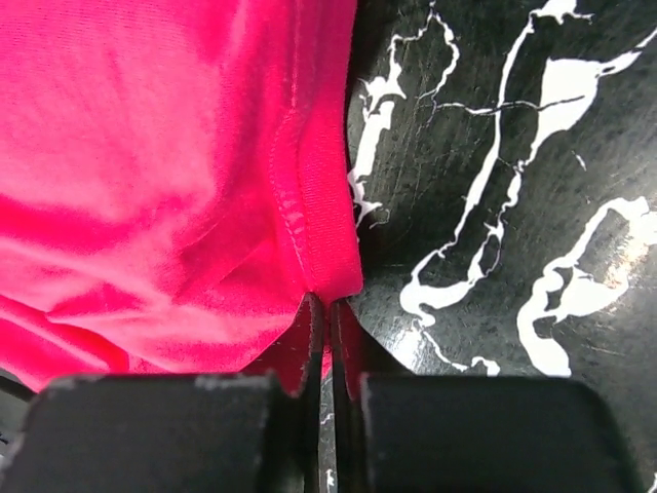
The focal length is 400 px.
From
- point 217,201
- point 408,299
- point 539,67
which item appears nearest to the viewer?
point 539,67

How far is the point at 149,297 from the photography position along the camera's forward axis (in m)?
0.147

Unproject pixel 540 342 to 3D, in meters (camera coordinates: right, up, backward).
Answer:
(0.071, -0.031, -0.137)

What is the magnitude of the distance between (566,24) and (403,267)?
0.082 m

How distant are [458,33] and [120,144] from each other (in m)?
0.104

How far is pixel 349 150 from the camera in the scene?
127mm

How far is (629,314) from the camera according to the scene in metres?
0.122

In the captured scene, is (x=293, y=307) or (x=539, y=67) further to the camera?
(x=293, y=307)

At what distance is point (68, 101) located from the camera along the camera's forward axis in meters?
0.120

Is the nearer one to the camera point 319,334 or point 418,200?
point 319,334

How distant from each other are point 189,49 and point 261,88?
0.068 feet

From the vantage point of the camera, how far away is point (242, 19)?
0.101 meters

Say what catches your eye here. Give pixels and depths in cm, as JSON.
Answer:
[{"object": "red t-shirt", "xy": [153, 154], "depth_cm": 12.5}]

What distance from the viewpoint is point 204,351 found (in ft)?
0.555

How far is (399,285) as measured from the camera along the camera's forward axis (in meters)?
0.145

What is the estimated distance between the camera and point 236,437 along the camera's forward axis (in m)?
0.031

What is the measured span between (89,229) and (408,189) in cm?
11.2

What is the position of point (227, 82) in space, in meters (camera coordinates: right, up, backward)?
(-0.028, 0.045, -0.108)
